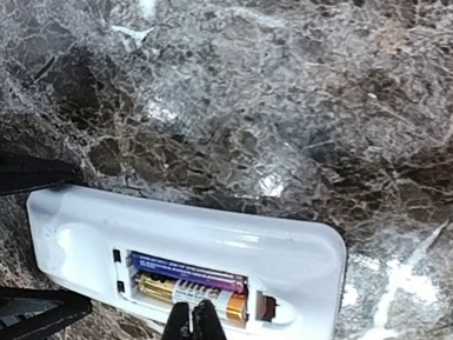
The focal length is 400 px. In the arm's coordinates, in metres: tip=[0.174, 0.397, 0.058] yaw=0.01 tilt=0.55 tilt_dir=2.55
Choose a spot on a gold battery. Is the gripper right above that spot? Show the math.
Gold battery: pixel (172, 291)
Where the gripper would land: (233, 269)
Error right in the image ≈ -0.022 m
Error up in the image ≈ -0.016 m
Image right, in the arm's axes = (cos(yaw), sin(yaw)) = (cos(0.01), sin(0.01)) = (1.000, 0.010)
Image up, in the arm's axes = (-sin(yaw), cos(yaw)) = (-0.010, 1.000)
Move = error right × image right + error up × image up = -0.022 × (1.000, 0.010) + (-0.016) × (-0.010, 1.000) = (-0.022, -0.016) m
Goal = tip + move = (0.174, 0.397) + (-0.022, -0.016) = (0.152, 0.381) m
Length of the move = √((-0.022)² + (-0.016)²) = 0.027 m
Lined up (within 0.02 m)? 0.027 ≥ 0.02, so no
